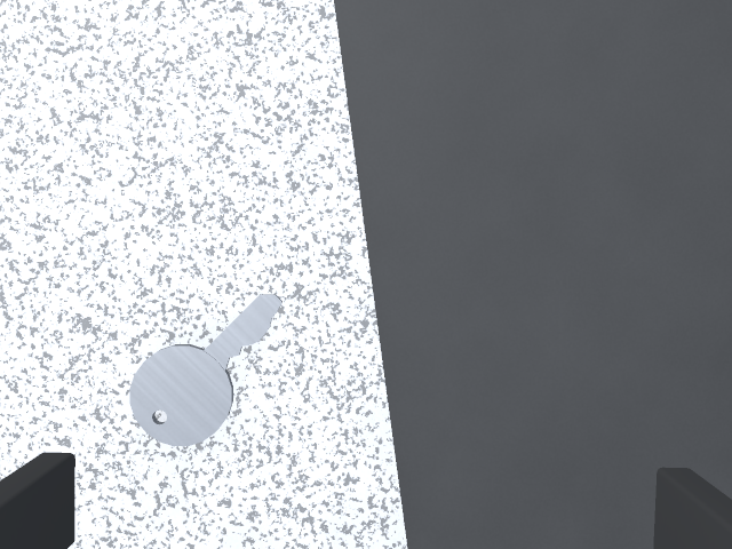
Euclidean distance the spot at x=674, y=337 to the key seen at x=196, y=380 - 14 cm
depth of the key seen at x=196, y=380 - 21 cm
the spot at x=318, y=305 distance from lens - 21 cm
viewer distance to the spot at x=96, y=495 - 21 cm
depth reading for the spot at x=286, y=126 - 21 cm
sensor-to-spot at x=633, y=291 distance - 22 cm
